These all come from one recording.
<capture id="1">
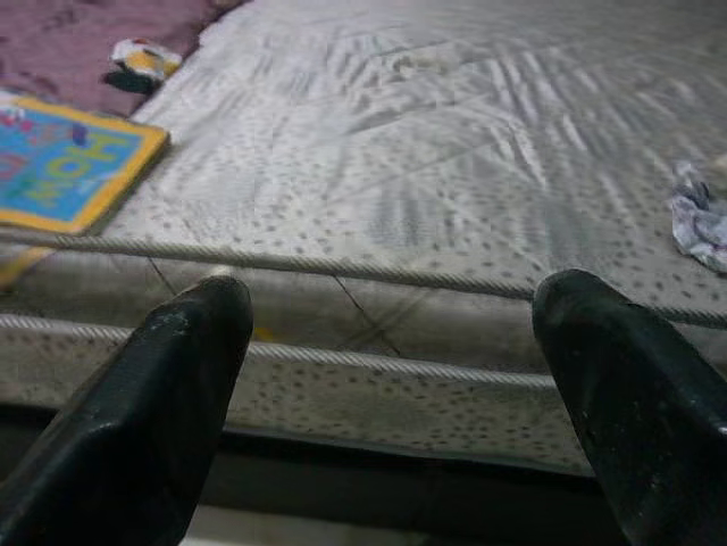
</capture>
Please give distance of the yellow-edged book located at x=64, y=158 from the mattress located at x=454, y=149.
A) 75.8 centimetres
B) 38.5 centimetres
B
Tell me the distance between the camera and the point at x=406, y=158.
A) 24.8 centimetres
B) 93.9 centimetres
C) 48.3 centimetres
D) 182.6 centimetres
C
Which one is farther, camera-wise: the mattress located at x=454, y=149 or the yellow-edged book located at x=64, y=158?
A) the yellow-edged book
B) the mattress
B
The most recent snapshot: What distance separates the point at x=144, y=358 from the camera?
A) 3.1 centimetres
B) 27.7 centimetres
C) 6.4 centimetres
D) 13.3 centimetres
C
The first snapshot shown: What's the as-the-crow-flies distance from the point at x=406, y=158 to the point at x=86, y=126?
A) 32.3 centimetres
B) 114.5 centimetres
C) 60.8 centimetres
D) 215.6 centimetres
A
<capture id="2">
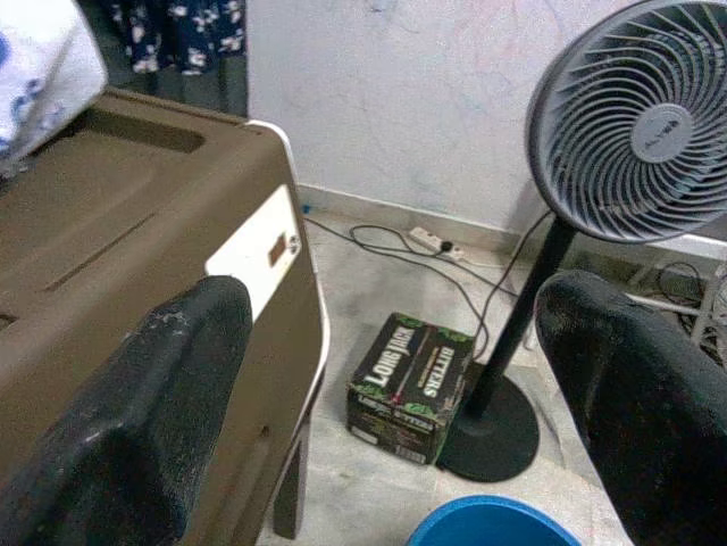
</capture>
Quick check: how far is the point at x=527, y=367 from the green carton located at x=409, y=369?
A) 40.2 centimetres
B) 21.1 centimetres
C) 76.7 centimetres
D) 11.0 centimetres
A
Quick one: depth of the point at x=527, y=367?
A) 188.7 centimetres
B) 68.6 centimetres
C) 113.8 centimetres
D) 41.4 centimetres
C
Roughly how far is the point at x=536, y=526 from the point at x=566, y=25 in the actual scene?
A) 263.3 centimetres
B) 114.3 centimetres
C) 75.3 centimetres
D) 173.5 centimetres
B
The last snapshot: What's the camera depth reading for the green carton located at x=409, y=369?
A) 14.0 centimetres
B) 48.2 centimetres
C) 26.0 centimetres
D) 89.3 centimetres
D
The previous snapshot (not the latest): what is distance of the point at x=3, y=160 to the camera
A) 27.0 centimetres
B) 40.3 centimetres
B
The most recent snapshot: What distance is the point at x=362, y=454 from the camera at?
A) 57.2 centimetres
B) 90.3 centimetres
B
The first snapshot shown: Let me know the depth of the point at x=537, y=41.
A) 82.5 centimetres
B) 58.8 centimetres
A
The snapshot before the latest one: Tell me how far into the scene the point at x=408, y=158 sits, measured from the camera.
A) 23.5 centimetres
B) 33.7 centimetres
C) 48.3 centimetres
C
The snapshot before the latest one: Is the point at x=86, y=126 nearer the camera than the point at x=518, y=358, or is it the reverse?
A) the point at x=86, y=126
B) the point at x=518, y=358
B
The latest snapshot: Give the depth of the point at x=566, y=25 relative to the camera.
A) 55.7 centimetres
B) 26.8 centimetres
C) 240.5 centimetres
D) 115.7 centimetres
D
